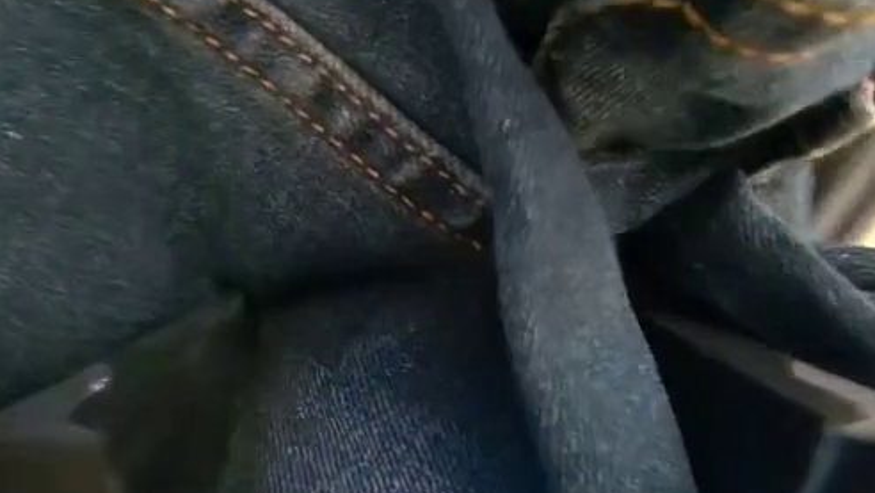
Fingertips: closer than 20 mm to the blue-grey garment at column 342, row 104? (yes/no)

No.

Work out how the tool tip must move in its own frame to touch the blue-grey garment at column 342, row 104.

Left: 17 mm, up: 37 mm and forward: 8 mm.

